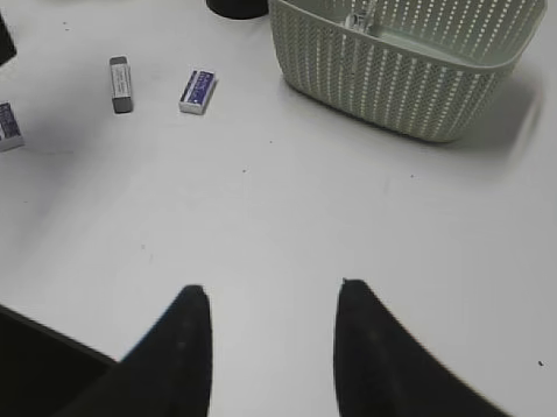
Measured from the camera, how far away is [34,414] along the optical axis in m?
1.028

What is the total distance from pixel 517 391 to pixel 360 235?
0.139 m

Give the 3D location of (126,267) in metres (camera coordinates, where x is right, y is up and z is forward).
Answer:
(-0.103, -0.040, 0.390)

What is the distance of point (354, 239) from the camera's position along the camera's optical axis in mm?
404

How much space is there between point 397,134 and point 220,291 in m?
0.202

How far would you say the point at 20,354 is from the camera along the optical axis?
3.610 ft

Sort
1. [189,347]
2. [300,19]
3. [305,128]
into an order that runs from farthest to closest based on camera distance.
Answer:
[305,128] > [300,19] > [189,347]

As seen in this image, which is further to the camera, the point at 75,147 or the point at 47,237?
the point at 75,147

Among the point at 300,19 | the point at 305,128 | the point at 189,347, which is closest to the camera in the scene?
the point at 189,347

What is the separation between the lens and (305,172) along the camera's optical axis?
1.456ft

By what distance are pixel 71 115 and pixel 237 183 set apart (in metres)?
0.159

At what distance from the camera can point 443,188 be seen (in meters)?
0.434

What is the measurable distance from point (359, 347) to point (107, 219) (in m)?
0.346

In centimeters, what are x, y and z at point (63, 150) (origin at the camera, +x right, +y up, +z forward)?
(-17.0, 4.6, 45.6)

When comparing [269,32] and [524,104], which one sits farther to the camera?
[269,32]

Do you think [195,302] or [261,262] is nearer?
[195,302]

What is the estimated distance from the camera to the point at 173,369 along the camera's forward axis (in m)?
0.085

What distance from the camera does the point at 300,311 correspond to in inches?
14.50

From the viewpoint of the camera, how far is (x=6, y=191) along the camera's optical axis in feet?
1.414

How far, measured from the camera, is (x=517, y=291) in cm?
37.8

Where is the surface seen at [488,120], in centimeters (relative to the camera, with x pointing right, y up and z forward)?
(17.7, 7.4, 48.1)

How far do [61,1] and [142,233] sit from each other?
0.312m

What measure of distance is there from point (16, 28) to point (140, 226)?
0.914 feet
